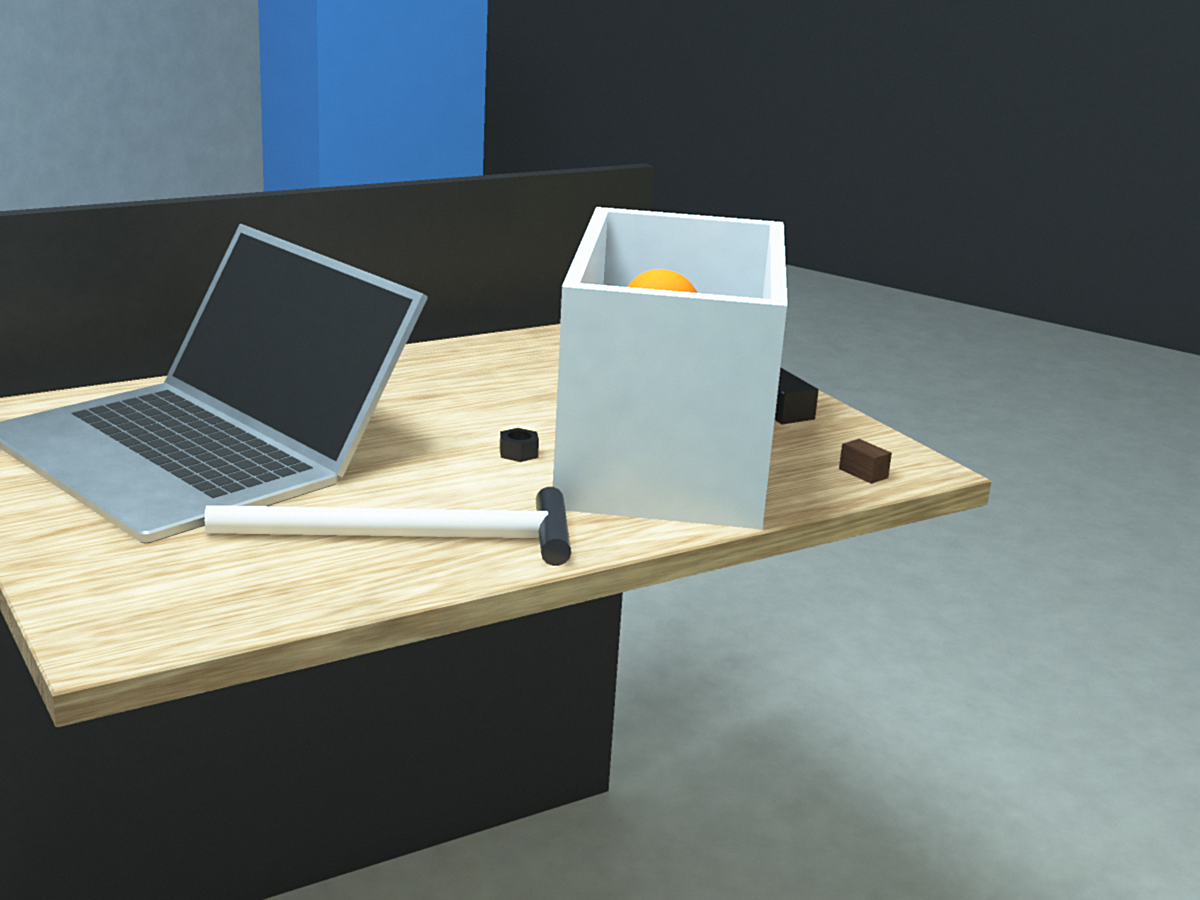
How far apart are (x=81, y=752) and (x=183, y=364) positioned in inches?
22.66

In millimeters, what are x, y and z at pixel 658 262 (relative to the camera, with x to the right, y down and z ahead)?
(63, -202, 1630)

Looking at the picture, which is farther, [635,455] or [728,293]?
[728,293]

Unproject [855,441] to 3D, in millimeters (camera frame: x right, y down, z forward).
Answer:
(264, -9, 1564)

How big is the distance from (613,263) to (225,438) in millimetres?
449

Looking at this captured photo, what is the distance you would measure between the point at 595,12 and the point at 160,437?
168.50 inches

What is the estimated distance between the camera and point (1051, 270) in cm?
484.2

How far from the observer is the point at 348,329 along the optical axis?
4.942 feet

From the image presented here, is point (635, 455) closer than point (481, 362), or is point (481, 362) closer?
point (635, 455)

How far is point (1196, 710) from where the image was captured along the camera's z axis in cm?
275.0

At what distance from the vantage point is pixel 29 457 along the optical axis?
1.449 m

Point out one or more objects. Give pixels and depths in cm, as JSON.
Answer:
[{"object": "hammer", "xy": [406, 523], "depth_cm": 135.1}, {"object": "block", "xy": [865, 461], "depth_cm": 153.6}]

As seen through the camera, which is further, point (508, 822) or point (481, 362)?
point (508, 822)

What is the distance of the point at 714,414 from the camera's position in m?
1.384

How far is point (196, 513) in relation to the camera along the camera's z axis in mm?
1359

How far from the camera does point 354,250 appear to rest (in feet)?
6.059

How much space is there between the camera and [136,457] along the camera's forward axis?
146.3 cm

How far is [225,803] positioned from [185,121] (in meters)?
3.467
